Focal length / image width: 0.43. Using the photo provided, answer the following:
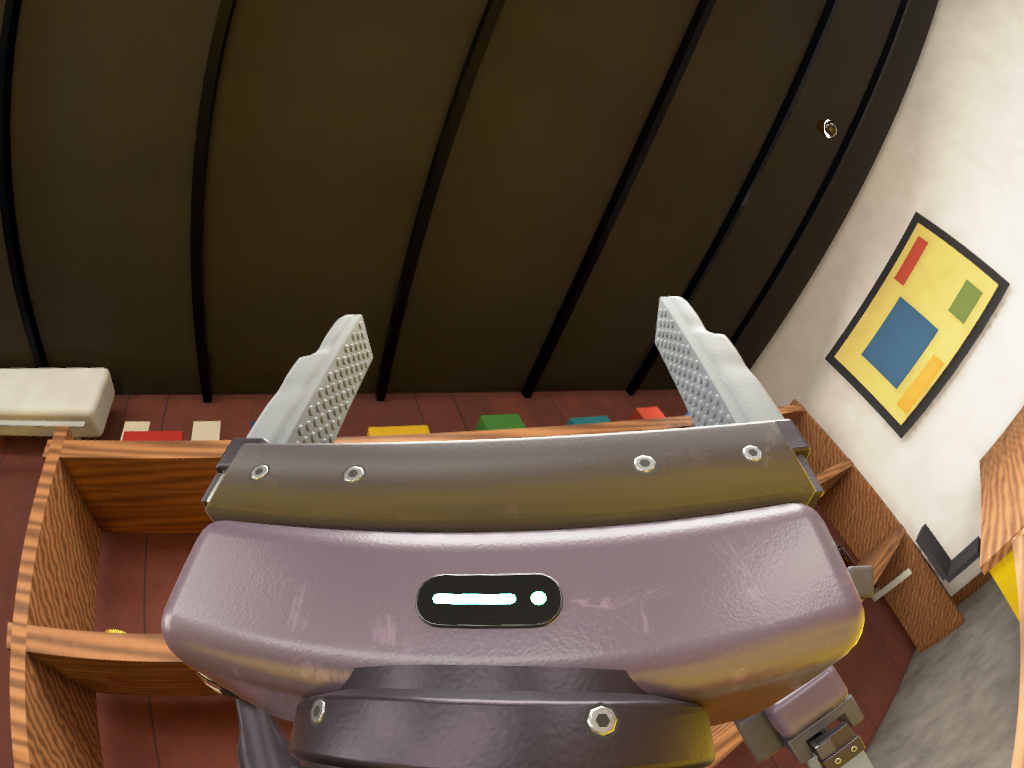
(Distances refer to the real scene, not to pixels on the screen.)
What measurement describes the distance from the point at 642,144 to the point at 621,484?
8.265ft

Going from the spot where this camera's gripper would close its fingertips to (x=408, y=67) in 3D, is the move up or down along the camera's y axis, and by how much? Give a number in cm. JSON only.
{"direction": "up", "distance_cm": 130.8}

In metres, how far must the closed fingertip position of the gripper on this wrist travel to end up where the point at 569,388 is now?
3.272

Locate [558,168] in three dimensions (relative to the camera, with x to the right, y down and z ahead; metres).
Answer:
(0.242, -1.121, 2.099)

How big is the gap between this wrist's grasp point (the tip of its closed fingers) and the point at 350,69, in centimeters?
188.6

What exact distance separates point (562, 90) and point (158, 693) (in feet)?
9.870

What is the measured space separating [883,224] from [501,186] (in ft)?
12.606

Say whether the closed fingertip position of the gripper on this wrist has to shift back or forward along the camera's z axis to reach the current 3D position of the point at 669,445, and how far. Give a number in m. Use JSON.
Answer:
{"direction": "back", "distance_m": 0.088}

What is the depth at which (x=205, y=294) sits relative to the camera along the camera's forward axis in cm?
176.7

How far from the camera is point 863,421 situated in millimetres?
3344

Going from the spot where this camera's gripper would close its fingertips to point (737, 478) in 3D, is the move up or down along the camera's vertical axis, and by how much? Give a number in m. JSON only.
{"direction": "down", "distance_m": 0.037}

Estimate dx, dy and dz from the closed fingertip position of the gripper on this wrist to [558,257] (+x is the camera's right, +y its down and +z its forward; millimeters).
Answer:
(273, -721, 2342)

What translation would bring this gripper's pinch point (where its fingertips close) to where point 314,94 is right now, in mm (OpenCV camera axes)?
(-809, -1166, 1247)

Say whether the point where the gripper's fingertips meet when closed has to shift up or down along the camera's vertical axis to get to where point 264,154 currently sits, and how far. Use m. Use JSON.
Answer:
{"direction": "up", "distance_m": 0.951}

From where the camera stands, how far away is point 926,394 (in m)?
2.711

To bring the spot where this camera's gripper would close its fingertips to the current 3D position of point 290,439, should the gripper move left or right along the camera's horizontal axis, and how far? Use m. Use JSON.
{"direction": "left", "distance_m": 0.057}

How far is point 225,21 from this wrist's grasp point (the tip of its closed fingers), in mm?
1888

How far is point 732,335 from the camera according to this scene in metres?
3.884

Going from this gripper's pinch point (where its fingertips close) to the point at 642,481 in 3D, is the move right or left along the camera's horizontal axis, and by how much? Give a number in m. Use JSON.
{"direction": "right", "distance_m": 0.022}

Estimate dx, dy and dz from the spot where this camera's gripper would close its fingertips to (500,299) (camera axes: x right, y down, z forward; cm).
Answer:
(-6.7, -47.5, 239.3)
